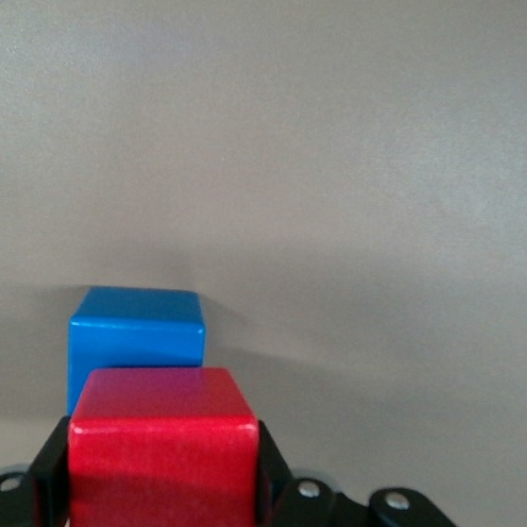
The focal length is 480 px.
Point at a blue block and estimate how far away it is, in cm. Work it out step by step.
Location: (136, 342)
Opposite edges: (67, 350), (203, 352)
Size in the image = √((203 - 67)² + (352 - 350)²) = 136 px
True size ≈ 4.9 cm
Distance = focal length · true size / size in the image = 480 · 4.9 / 136 = 17.3 cm
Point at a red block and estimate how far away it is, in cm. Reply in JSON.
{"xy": [162, 476], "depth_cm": 13.0}
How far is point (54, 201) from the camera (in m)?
0.205
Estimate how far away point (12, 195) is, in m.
0.203
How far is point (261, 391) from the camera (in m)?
0.231
